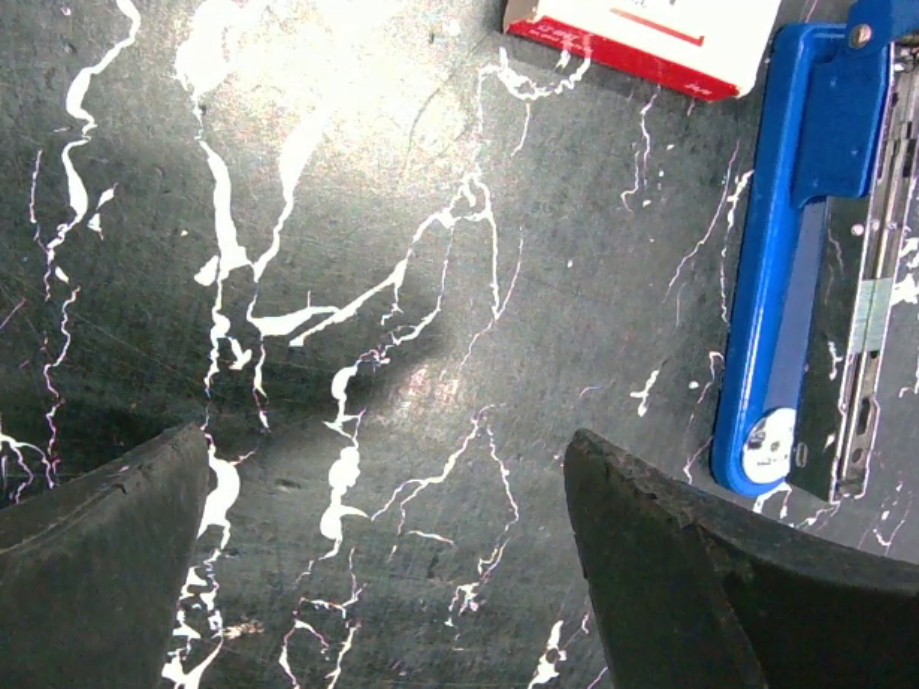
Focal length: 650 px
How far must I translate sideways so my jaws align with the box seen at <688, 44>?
7.6 centimeters to the right, roughly.

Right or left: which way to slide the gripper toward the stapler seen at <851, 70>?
Pretty sure it's right.

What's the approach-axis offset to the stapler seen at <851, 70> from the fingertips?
8.8 centimeters ahead.

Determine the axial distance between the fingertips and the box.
About 8.1 centimeters, forward only.

